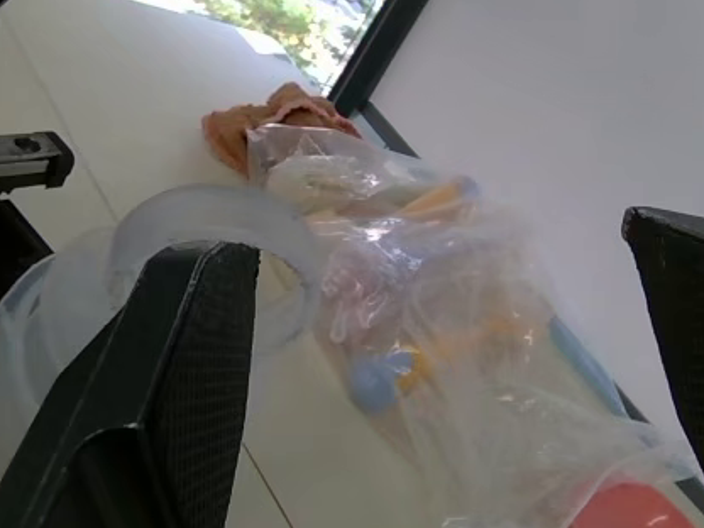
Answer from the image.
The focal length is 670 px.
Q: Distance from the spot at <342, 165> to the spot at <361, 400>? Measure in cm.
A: 19.1 centimetres or so.
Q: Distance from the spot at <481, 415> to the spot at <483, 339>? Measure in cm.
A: 7.9 centimetres or so.
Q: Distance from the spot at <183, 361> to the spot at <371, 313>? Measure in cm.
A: 38.4 centimetres or so.
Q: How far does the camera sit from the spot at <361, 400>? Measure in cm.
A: Around 41.4 centimetres.
